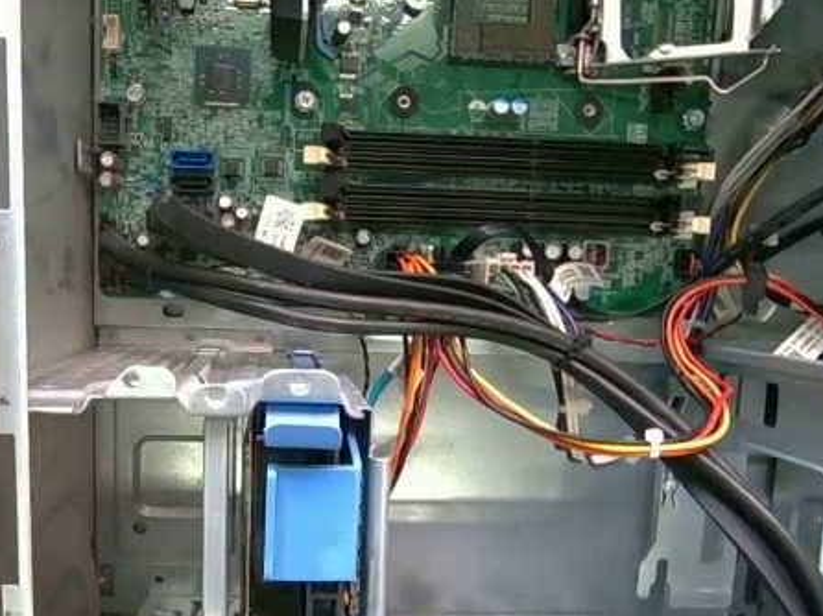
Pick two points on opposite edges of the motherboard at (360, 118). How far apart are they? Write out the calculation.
True size ~ 24.0 cm
Opposite edges: (100, 118), (705, 118)
Apparent size = 705 - 100 = 605 px
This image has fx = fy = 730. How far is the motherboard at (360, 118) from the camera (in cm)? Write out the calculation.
Depth = focal length * true size / apparent size = 730 * 24.0 / 605 = 29.0 cm
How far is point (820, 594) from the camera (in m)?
0.204
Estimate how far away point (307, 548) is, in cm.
16.4
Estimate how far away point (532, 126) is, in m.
0.291
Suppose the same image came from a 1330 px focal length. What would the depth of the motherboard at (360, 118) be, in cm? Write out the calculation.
Depth = focal length * true size / apparent size = 1330 * 24.0 / 605 = 52.8 cm
